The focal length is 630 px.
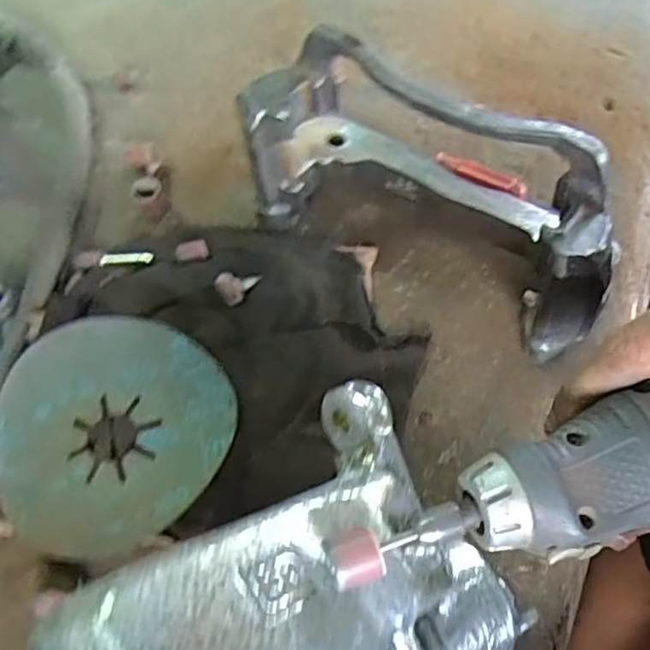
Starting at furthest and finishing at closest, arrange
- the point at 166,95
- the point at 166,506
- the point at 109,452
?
the point at 166,95
the point at 109,452
the point at 166,506

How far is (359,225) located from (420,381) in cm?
9.9

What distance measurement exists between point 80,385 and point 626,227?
285 mm

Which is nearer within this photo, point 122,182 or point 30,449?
point 30,449

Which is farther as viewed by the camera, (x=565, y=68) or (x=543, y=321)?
(x=565, y=68)

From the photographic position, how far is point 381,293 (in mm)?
341

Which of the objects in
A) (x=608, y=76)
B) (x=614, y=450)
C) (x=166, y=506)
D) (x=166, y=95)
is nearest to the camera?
(x=614, y=450)

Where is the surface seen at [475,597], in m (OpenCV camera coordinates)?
(0.049, 0.091, 0.192)

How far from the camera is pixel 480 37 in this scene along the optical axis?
42.6 cm

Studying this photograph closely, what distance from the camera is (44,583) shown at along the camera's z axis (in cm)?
28.7

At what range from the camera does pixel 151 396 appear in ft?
1.04

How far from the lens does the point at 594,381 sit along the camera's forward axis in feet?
0.59

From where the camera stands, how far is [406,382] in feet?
1.00

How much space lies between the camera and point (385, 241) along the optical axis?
35.5 centimetres

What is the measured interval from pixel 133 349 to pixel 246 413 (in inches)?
2.34

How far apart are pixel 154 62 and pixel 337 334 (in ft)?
0.73

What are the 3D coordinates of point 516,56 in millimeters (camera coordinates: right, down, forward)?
(122, -158, 417)

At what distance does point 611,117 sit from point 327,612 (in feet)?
1.10

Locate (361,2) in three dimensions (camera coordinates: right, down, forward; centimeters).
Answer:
(3.1, -18.8, 45.0)

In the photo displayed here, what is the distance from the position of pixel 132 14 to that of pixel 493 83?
0.23 m

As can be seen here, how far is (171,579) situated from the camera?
0.15 meters

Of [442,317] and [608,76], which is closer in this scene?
[442,317]

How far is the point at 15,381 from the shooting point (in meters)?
0.33
